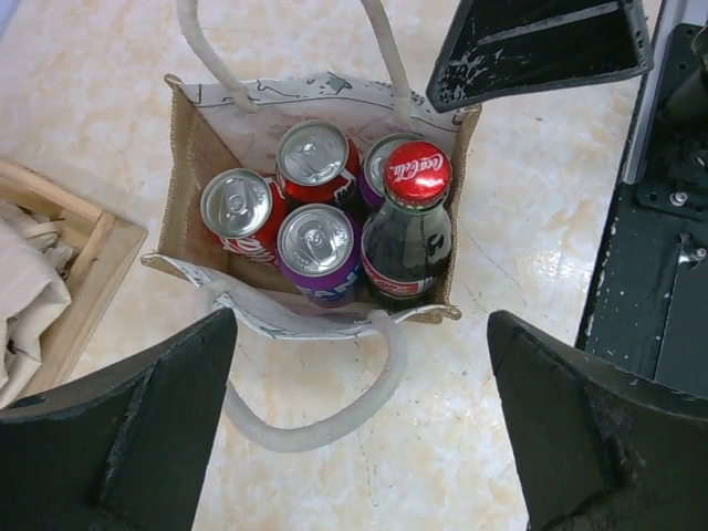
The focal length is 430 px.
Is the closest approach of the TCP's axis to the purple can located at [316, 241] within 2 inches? No
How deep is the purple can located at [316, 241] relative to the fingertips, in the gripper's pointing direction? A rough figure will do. 13 centimetres in the pointing direction.
